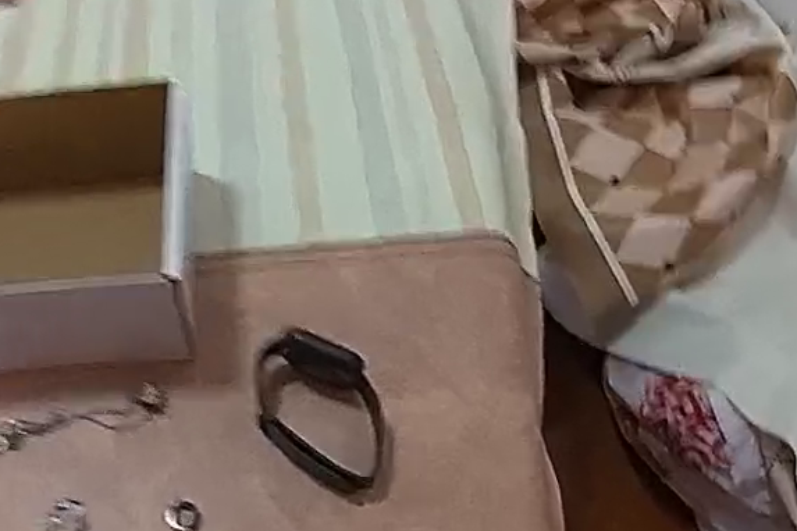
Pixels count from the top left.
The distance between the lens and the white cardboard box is 426 millimeters.
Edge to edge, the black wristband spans 58 millimeters.
